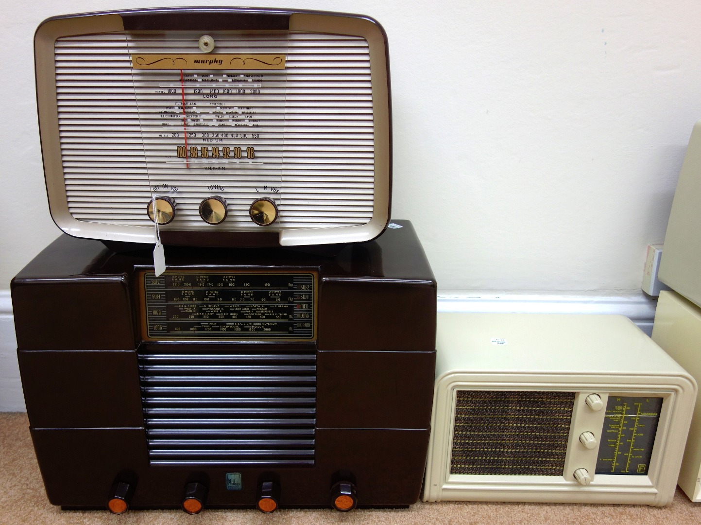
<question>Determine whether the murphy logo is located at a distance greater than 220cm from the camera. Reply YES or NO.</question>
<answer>NO</answer>
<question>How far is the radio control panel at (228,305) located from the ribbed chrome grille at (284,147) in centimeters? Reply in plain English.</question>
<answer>The Euclidean distance from the radio control panel at (228,305) to the ribbed chrome grille at (284,147) measures 20.7cm.</answer>
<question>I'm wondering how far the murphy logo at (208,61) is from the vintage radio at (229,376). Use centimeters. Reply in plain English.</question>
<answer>The vintage radio at (229,376) and the murphy logo at (208,61) sit about 38.6cm from each other.</answer>
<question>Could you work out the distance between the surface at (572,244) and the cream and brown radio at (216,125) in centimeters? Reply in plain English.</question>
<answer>The direct distance between the surface at (572,244) and the cream and brown radio at (216,125) works out to 60.2cm.</answer>
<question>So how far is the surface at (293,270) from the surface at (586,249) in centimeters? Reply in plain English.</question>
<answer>distance from the surface at (293,270) to the surface at (586,249) is roughly 51.7cm</answer>
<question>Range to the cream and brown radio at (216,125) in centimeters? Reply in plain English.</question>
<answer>In camera coordinates, the cream and brown radio at (216,125) has a depth of 92.7cm.</answer>
